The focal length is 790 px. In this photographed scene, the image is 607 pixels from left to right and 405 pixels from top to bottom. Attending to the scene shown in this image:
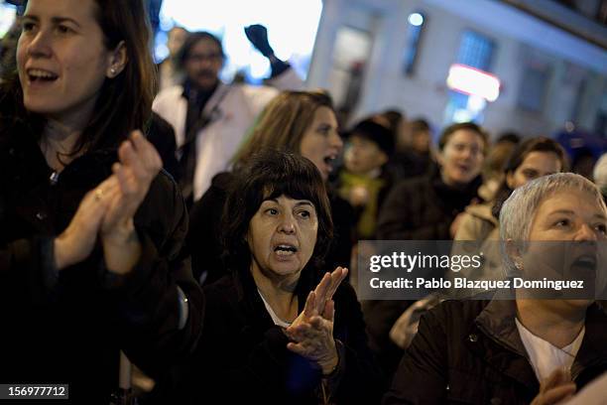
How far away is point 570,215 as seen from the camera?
2.70 metres

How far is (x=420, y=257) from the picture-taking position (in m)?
3.20

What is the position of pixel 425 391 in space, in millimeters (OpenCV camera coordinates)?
(403, 622, 2604)

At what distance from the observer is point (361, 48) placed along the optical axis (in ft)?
53.6

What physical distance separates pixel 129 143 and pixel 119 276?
309 millimetres

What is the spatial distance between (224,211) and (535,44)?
58.7ft

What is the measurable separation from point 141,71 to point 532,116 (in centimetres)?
2010

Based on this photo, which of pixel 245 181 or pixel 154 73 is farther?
pixel 245 181

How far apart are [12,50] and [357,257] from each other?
1.95 meters

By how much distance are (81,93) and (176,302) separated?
0.58 m

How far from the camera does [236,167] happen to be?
3787 mm

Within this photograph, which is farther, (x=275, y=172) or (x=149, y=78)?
(x=275, y=172)

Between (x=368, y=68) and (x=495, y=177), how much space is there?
36.3ft

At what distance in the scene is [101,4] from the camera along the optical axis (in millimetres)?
2004

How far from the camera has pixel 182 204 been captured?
2180 mm

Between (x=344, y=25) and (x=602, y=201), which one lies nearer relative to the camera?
(x=602, y=201)

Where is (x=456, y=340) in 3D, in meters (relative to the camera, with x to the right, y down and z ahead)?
(0.51, 0.46, 2.64)

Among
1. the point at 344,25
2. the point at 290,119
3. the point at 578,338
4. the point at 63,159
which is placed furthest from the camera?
the point at 344,25

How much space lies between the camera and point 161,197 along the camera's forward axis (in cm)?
208

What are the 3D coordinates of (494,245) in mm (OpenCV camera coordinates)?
(860, 194, 3564)

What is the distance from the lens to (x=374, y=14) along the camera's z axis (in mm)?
16219

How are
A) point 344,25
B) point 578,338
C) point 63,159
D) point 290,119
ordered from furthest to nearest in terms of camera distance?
point 344,25
point 290,119
point 578,338
point 63,159

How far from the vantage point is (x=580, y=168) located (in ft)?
24.5
